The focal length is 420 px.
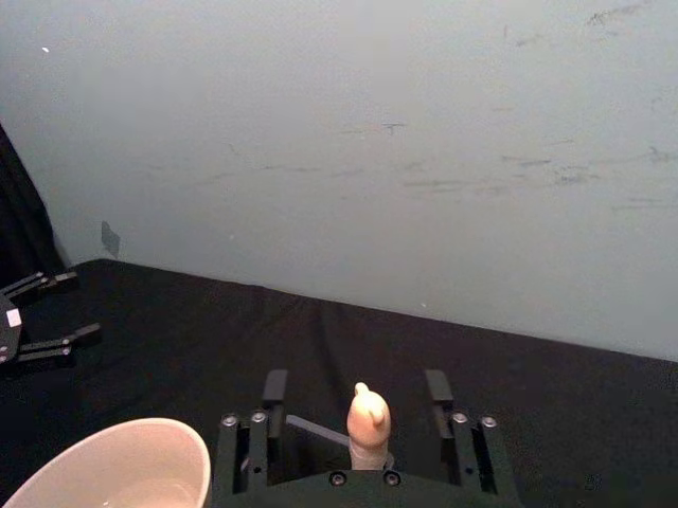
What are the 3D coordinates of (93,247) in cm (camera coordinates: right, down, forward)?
(-49.5, -1.5, 84.5)

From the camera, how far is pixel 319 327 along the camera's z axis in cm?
49.4

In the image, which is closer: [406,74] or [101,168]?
[406,74]

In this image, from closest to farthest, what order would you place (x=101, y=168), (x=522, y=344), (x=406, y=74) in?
(x=406, y=74)
(x=522, y=344)
(x=101, y=168)

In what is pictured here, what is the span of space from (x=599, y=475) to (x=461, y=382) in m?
0.121

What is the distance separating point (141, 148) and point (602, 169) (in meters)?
0.589

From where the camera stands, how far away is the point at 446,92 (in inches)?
14.50

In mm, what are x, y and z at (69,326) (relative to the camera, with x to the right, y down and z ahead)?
(-394, 107, 610)

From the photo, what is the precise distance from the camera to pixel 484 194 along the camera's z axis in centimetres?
39.1

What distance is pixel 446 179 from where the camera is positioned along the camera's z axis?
0.404 meters

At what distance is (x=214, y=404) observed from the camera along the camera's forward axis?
1.338 feet

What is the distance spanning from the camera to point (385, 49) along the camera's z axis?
0.378 m

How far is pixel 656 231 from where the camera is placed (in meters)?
0.333

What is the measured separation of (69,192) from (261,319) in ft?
1.735

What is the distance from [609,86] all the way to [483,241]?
165 mm

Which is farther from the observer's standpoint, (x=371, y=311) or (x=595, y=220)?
(x=371, y=311)

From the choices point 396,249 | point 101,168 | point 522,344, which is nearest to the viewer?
point 522,344

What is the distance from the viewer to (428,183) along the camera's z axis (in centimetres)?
41.6

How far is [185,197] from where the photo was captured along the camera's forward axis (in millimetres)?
619

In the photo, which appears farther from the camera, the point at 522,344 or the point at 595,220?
the point at 522,344

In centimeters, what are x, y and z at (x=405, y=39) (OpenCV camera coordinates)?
(6.0, -19.0, 36.6)

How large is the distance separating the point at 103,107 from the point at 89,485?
0.539 meters

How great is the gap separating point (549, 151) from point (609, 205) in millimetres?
66
